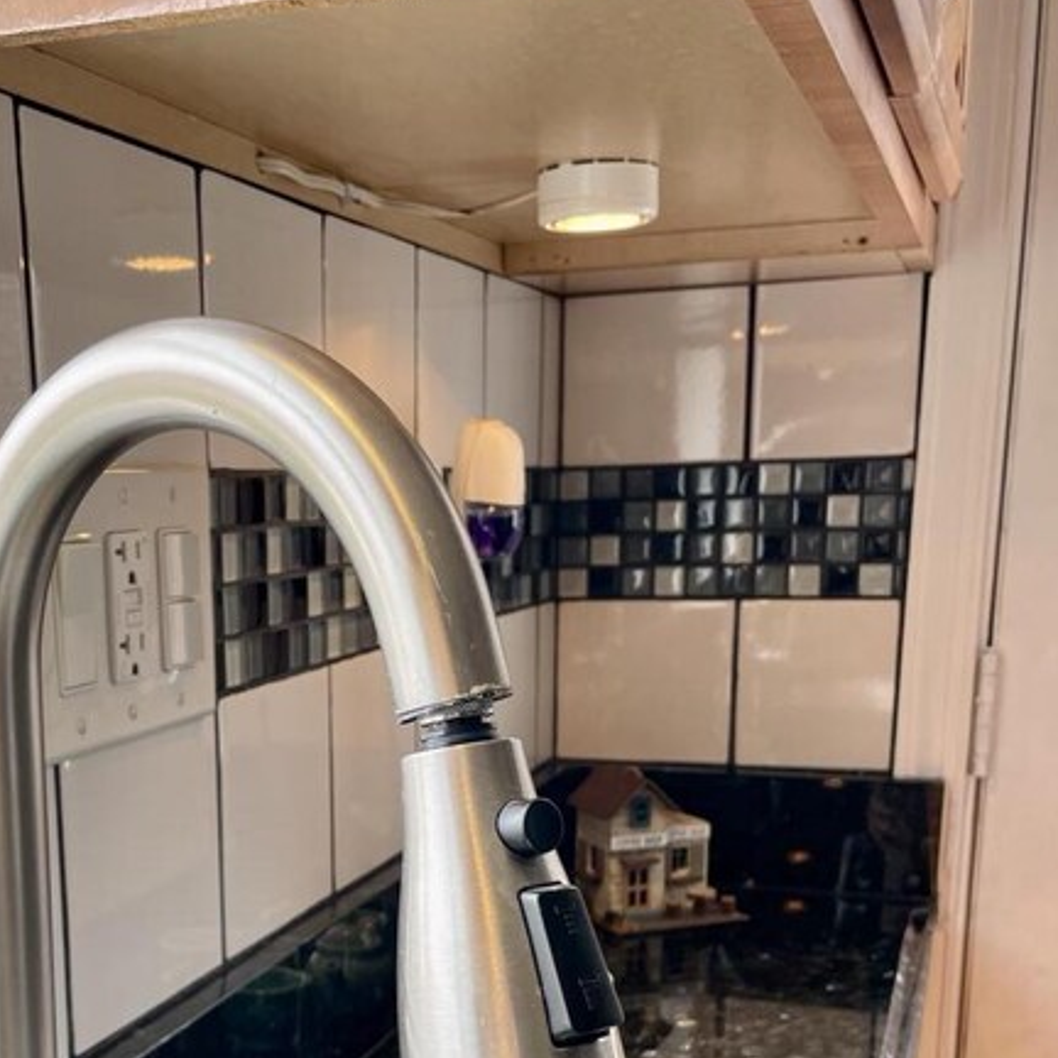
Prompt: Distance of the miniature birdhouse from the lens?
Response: 1.53 m.

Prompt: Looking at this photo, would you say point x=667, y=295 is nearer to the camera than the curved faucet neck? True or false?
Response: False.

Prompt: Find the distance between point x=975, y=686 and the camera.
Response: 1.55 m.

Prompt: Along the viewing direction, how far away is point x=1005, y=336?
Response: 1.50 m.

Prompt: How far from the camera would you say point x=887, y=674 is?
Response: 1.57 m.

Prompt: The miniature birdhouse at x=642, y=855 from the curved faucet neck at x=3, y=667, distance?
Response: 0.88 m.

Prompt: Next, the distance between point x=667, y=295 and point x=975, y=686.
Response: 0.32 m.

